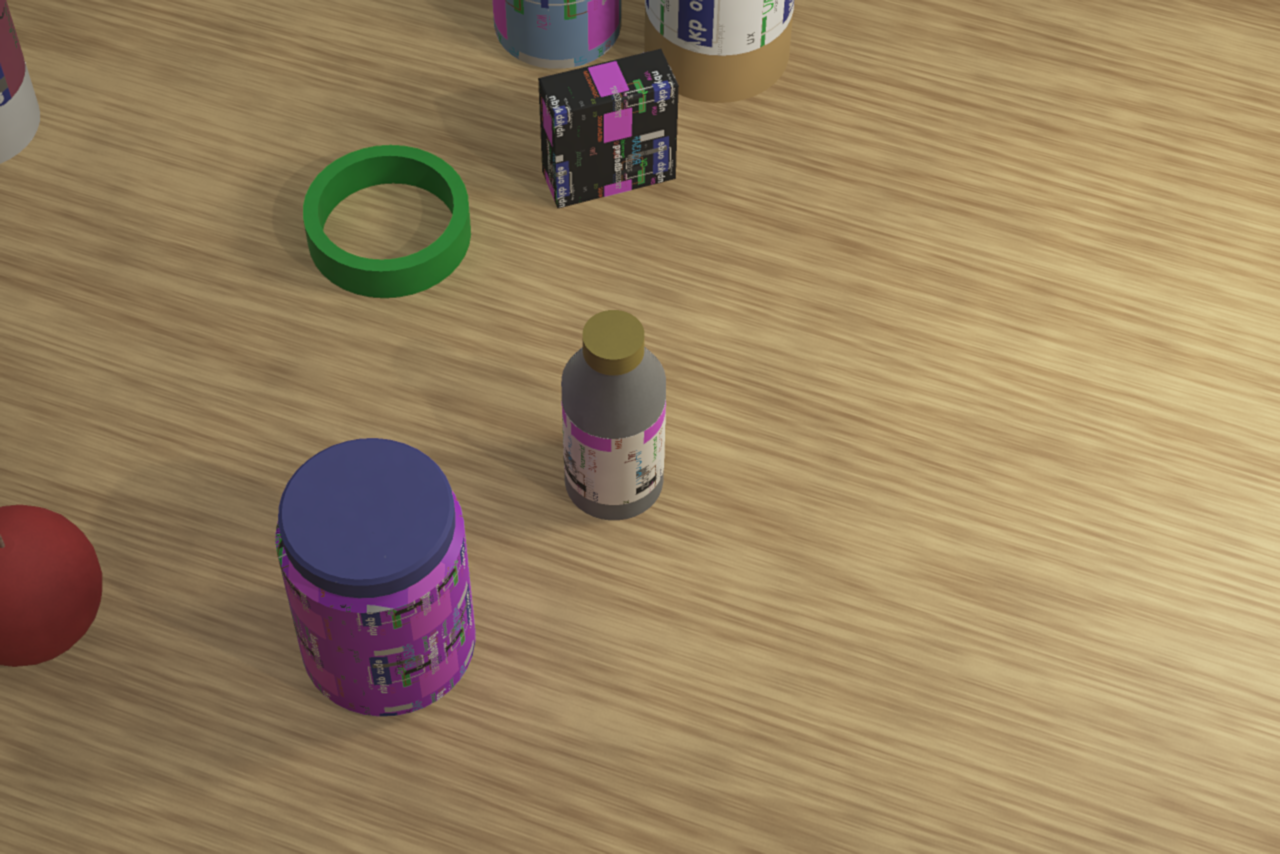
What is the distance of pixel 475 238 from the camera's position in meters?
1.266

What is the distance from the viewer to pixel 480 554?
3.759 ft

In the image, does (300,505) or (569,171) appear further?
(569,171)

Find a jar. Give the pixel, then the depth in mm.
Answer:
(377,576), 991 mm

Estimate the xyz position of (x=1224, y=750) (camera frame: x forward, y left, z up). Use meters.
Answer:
(1.085, -0.284, -0.157)

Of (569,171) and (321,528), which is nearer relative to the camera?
(321,528)

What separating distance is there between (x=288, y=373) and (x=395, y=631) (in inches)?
9.42

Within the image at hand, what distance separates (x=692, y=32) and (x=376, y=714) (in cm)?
44.7

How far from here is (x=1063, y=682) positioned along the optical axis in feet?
3.627

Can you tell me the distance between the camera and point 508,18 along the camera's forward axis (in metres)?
1.317

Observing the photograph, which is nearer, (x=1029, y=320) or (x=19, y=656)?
(x=19, y=656)

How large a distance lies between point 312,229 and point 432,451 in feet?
0.501

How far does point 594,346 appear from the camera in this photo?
1066mm

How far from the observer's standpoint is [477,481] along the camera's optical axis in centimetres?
117.2

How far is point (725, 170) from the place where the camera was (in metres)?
1.297

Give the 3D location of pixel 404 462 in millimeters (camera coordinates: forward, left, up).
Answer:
(1026, 108, -16)

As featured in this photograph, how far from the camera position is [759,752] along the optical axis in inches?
42.61

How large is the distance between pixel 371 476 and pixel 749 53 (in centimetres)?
41.1
